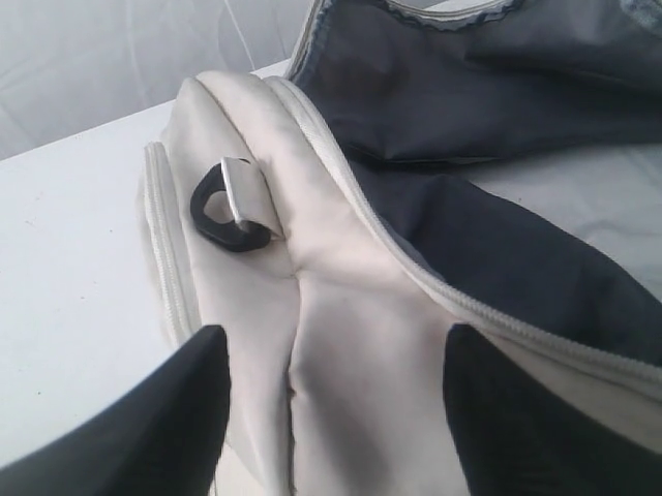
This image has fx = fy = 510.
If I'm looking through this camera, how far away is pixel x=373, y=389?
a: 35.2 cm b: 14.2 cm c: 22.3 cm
b
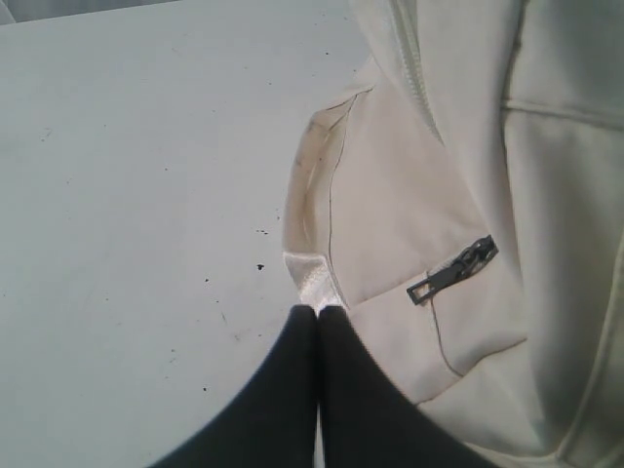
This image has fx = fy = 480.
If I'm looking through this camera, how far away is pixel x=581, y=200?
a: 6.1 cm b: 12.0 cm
b
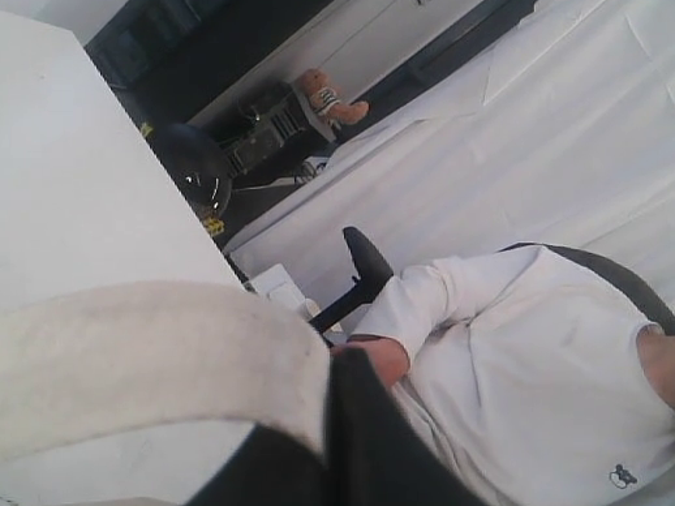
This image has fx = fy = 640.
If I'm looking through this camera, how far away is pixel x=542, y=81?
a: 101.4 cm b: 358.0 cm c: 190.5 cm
c
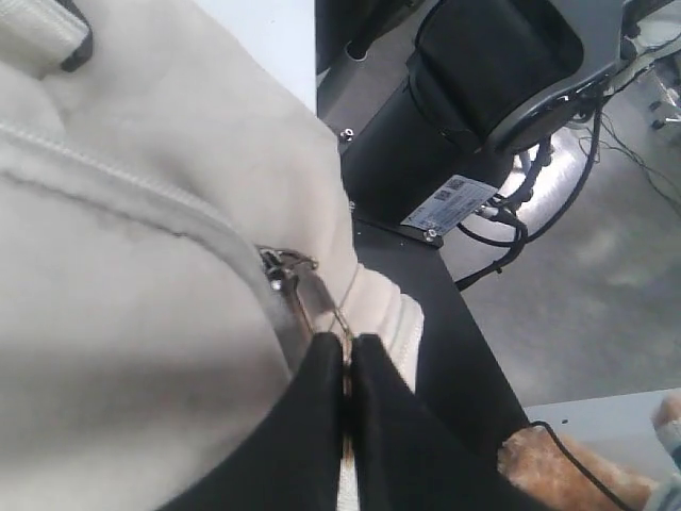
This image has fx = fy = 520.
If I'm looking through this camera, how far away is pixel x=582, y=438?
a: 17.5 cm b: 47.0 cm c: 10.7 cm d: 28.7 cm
b
